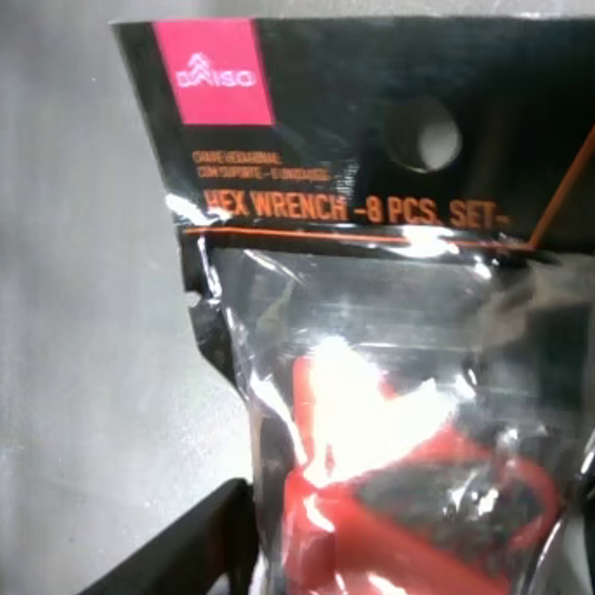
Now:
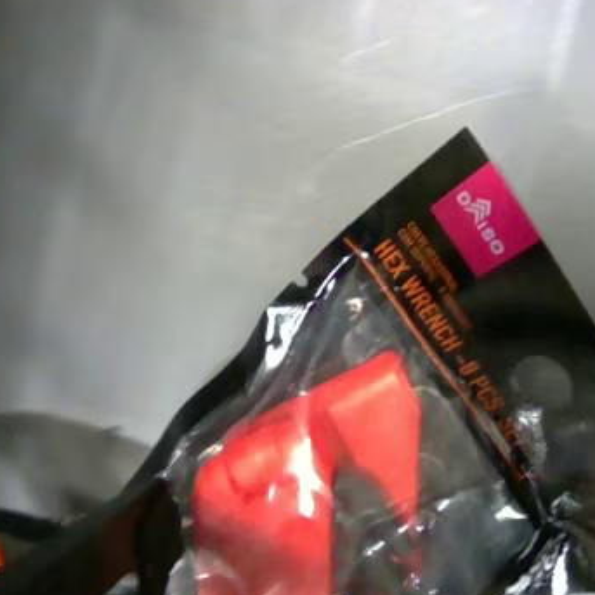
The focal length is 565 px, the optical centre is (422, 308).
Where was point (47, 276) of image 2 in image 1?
[4, 159]
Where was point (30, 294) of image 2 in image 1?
out of view
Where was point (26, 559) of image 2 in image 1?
on the gripper
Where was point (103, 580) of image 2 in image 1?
on the gripper
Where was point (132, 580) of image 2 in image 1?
on the gripper
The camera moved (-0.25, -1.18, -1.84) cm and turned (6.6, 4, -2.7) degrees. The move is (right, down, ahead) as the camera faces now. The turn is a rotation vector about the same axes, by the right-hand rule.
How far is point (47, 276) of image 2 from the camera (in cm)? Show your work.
Same point in image 1: (4, 159)
Lens distortion: too large to triangulate
Estimated depth ≈ 11.0 cm
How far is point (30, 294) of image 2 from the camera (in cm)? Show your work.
Same point in image 1: out of view, so can't triangulate
Estimated depth ≈ 11.0 cm
